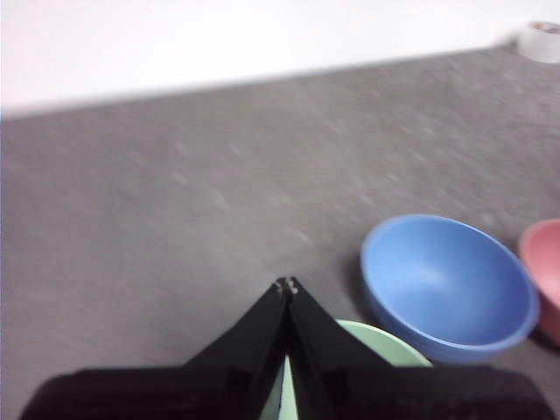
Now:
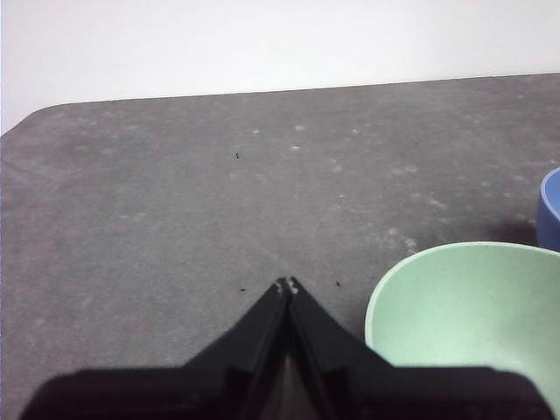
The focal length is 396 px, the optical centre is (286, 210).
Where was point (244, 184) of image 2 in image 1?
[132, 230]
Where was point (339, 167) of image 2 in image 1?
[221, 198]
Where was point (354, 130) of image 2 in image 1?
[233, 148]
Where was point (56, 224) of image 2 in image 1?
out of view
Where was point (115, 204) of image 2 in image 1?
[3, 273]
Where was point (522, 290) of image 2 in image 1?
hidden
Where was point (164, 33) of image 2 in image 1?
[18, 44]
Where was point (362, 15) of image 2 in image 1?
[230, 15]
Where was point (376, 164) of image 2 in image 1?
[253, 192]
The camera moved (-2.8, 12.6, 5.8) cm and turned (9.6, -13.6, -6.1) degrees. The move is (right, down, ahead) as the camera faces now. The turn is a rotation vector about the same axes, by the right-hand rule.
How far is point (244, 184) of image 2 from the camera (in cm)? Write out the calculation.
Same point in image 1: (132, 230)
Lens distortion: small
With the camera's turn undone = (132, 230) rotated by (-9.6, 13.6, 6.1) degrees = (226, 283)
Shift in y = 283 - 184 = 99 px
Pixels from centre = 283 - 210 = 73 px
Depth = (focal length × move down - pixels from centre × move ahead) / shift = (396 × 12.6 - 73 × 5.8) / 99 = (4989.6 - 423.4) / 99 = 4566.2 / 99 = 46.1 cm
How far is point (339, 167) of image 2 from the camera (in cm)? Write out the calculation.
Same point in image 1: (221, 198)
Lens distortion: small
With the camera's turn undone = (221, 198) rotated by (-9.6, 13.6, 6.1) degrees = (314, 263)
Shift in y = 263 - 167 = 96 px
Pixels from centre = 263 - 210 = 53 px
Depth = (focal length × move down - pixels from centre × move ahead) / shift = (396 × 12.6 - 53 × 5.8) / 96 = (4989.6 - 307.4) / 96 = 4682.2 / 96 = 48.8 cm
